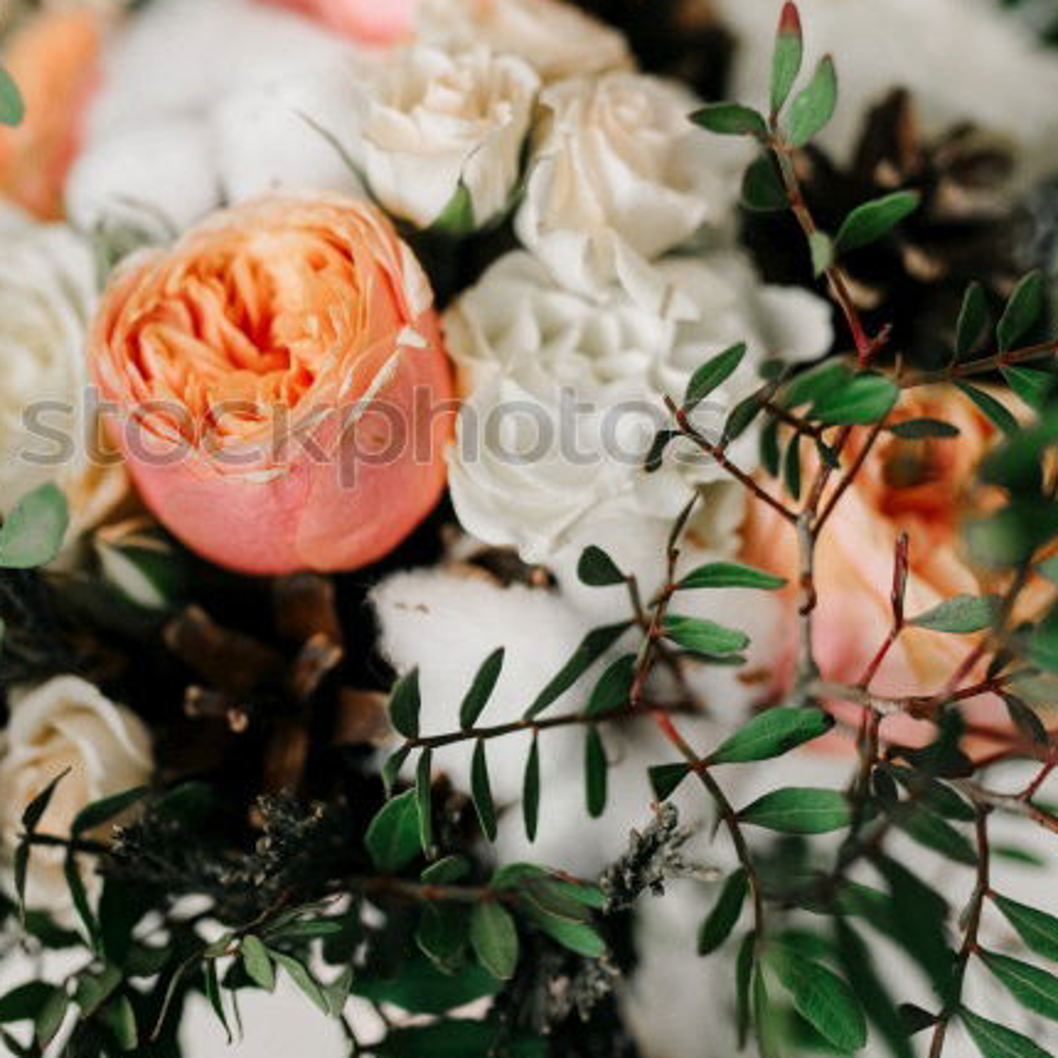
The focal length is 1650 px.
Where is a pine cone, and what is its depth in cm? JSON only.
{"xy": [923, 239], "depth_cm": 30.5}
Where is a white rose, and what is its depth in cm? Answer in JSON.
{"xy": [604, 399], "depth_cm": 25.4}
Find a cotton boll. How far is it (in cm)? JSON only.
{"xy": [530, 660], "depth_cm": 26.0}
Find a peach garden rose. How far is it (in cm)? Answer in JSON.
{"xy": [279, 382], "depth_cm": 24.7}
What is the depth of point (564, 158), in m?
0.26
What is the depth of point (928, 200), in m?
0.30
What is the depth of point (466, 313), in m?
0.26
